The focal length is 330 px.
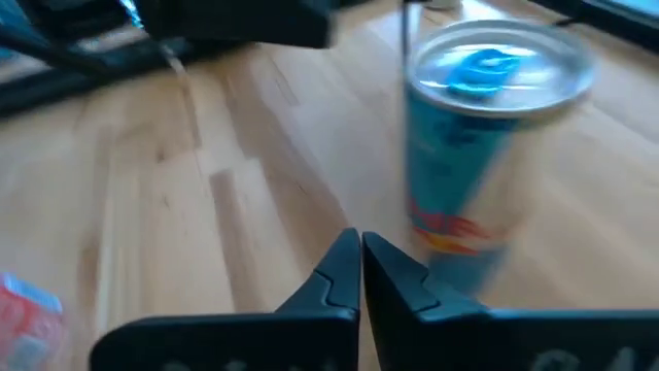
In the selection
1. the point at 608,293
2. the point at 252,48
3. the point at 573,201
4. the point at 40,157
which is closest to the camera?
the point at 608,293

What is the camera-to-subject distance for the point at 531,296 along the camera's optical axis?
7.22 inches

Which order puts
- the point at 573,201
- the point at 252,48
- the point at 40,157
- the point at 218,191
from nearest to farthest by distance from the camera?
the point at 573,201
the point at 218,191
the point at 40,157
the point at 252,48

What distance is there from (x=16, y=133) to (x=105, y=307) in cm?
29.3

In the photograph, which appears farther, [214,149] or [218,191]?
[214,149]

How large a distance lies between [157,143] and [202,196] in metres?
0.098

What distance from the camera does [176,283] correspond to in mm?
220

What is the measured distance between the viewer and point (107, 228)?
0.261 metres

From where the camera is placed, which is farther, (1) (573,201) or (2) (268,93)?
(2) (268,93)

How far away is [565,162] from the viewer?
0.239m

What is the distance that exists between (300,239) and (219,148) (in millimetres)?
131

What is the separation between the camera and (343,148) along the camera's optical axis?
0.281 metres

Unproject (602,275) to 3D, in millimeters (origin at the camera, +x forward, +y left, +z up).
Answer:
(185, -149, -50)

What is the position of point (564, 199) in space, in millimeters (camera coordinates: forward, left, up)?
(219, -151, -9)

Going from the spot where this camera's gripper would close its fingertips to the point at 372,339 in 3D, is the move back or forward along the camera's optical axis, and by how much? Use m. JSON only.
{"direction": "forward", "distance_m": 0.073}

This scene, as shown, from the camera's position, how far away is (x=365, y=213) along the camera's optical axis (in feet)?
0.771

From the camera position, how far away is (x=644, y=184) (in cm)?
21.7

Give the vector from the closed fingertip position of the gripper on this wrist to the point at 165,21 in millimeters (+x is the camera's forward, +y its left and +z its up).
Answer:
(22, 79, 84)

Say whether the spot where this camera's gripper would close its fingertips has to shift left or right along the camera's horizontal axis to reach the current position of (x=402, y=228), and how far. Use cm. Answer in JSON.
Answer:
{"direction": "right", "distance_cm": 3.3}

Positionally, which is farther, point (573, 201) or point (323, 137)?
point (323, 137)

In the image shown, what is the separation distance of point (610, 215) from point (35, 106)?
1.888 ft

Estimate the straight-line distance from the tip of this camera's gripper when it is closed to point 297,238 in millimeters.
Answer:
127

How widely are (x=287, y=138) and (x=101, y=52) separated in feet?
0.933

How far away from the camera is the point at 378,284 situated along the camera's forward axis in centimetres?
7.8

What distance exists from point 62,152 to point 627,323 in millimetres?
434

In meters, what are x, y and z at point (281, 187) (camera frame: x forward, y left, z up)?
(0.263, 0.043, -0.001)

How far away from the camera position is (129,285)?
22.4 centimetres
